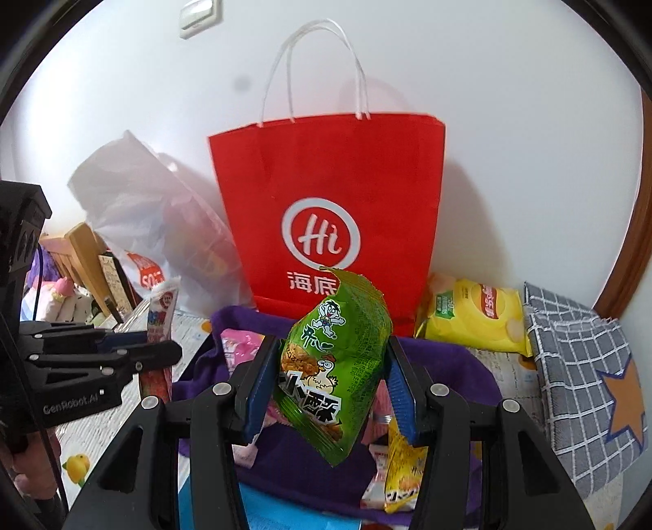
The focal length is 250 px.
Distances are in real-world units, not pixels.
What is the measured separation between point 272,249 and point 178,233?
13.4 centimetres

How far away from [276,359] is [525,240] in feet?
1.308

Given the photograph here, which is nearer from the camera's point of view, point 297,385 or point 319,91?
point 297,385

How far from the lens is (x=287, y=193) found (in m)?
0.229

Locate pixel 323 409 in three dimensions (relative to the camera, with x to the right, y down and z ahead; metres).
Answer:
(-0.003, 0.049, 0.085)

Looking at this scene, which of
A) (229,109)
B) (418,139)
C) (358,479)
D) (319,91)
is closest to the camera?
(418,139)

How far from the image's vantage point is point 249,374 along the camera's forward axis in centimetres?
8.0

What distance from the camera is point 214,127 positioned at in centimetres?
32.0

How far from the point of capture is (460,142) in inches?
10.29

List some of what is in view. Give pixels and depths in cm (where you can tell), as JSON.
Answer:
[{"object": "blue box", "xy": [281, 514]}, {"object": "yellow chip bag", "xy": [477, 322], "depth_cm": 28.8}, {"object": "grey checked pouch", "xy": [583, 375]}, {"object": "green snack bag", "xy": [334, 359], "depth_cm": 8.9}]

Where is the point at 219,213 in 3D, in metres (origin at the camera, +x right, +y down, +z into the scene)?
(-0.193, -0.110, 0.391)

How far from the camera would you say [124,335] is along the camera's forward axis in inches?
5.07

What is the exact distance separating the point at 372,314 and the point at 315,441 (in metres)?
0.058

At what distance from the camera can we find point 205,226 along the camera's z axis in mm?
318

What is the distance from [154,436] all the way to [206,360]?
269 mm

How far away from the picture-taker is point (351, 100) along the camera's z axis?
0.870 ft

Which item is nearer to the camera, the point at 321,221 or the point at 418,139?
the point at 418,139

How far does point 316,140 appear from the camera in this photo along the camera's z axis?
188 mm
